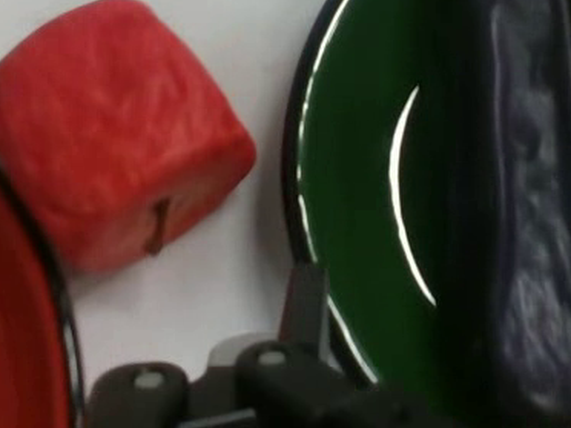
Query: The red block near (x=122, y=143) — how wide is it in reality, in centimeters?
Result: 5.8 cm
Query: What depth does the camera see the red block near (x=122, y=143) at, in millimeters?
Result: 246 mm
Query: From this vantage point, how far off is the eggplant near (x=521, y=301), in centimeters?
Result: 25.1 cm
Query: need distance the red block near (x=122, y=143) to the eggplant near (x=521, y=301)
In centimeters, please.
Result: 11.5 cm
